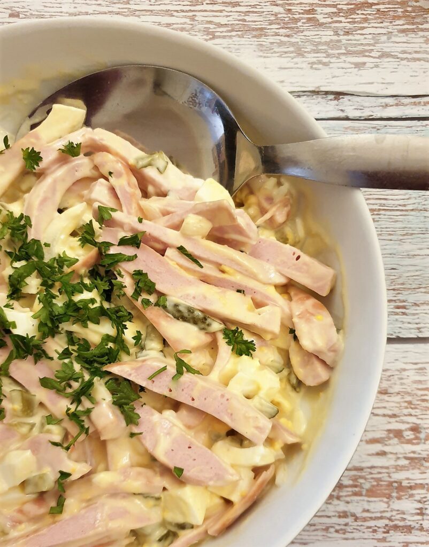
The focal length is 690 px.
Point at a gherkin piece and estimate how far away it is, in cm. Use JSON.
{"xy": [192, 315], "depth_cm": 24.5}
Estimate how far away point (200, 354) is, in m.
0.251
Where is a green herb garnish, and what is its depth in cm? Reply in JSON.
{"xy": [123, 399], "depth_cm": 23.9}
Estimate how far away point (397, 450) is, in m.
0.279
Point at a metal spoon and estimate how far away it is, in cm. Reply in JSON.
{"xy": [222, 138], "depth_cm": 26.1}
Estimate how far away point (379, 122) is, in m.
0.294
